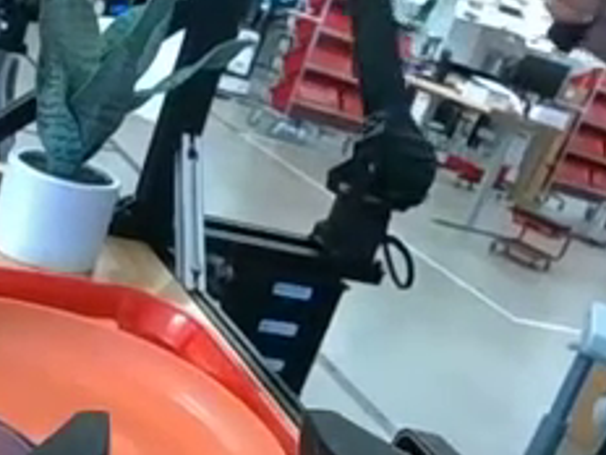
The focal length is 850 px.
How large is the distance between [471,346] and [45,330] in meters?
3.25

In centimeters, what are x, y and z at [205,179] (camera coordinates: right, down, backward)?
(-9.3, -4.4, -79.2)

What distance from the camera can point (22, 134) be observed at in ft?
2.39

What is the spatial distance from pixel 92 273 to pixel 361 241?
0.36m

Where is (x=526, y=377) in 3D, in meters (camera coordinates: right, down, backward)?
(0.853, 0.596, -3.490)

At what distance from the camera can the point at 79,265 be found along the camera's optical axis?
67.4 cm

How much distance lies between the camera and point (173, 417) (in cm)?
47.1

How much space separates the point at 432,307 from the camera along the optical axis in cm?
393.1

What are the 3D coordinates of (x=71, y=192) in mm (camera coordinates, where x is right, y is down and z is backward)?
(-181, -28, -650)

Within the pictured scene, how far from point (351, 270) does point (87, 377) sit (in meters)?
0.51

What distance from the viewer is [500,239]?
532.5 centimetres

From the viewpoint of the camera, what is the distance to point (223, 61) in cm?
71.2

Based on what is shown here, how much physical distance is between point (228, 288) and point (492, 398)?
7.980 ft

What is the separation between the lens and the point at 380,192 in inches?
36.48

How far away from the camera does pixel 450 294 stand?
4.22 metres

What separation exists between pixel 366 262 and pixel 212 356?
42.3 centimetres

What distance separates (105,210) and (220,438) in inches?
11.20

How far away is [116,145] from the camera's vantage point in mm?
765
